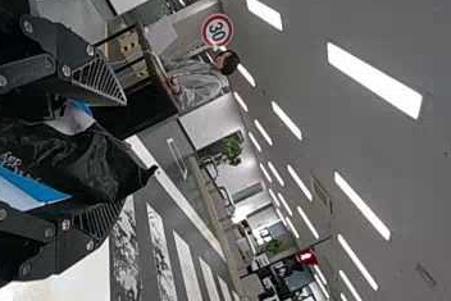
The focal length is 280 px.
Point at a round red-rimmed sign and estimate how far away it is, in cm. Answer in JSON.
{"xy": [217, 31], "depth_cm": 415.2}
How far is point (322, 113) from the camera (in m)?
4.270
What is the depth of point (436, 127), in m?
2.227
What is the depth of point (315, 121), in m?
4.616
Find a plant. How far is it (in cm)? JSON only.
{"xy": [232, 150], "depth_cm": 911.2}
